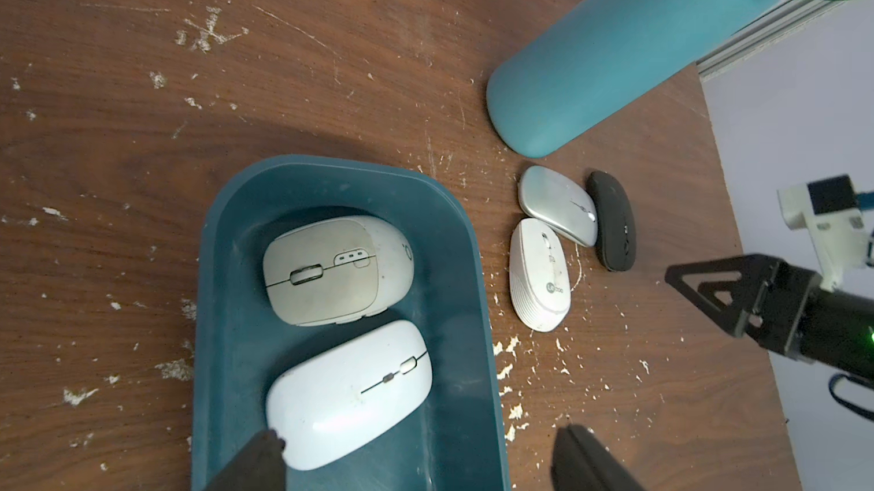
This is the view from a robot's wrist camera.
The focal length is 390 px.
Question: Stretching a string straight from the camera to each, which of the black mouse at pixel 606,192 or the white mouse at pixel 356,389 needs less string?
Answer: the white mouse

Question: A helper must lay a rope straight from the camera to one object. Which requires the shortest rope, the black mouse at pixel 606,192 or the white mouse at pixel 356,389?
Answer: the white mouse

Question: Moving the center of a region of interest from the white mouse at pixel 356,389 over to the black mouse at pixel 606,192, is the horizontal move to the left or right?
Answer: right

